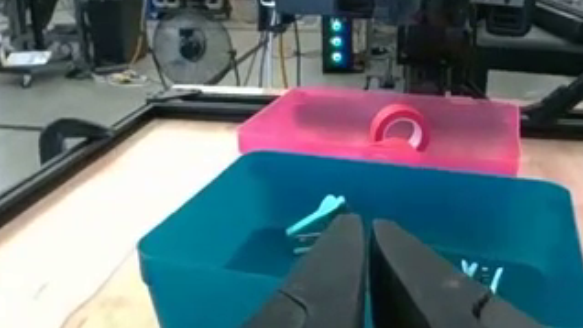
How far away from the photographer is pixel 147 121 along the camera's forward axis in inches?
23.65

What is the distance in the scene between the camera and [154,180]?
0.48m

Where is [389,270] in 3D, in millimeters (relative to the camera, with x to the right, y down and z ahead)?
(14, 15, 85)

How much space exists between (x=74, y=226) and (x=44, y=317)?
0.09 m

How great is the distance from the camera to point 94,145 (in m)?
0.54

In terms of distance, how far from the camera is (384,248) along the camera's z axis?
91 millimetres

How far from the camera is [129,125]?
575 mm

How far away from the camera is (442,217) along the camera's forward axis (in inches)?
15.27

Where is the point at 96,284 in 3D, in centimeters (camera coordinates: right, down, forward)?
(-11.9, 7.4, 37.0)

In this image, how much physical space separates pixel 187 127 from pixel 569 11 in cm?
47.6

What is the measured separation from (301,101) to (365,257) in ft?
1.56

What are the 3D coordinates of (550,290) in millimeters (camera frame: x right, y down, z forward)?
(149, 73, 338)

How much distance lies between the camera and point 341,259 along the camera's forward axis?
8.6cm

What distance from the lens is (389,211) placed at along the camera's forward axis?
1.312 feet

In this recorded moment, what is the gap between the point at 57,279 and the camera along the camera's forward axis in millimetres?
378
